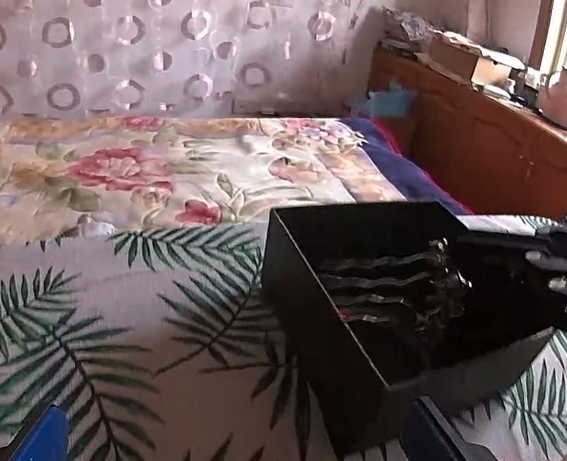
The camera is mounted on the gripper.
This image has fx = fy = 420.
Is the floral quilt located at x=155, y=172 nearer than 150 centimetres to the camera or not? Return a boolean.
True

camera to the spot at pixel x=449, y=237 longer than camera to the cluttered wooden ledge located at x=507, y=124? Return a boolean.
False

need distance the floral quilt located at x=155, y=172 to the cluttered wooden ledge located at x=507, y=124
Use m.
Around 1.265 metres.

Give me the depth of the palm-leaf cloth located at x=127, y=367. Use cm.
About 19.4 centimetres from the camera.

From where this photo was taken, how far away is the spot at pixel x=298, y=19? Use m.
I'd say 1.873 metres.

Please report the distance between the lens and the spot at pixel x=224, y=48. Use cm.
It's 186.0 centimetres away.

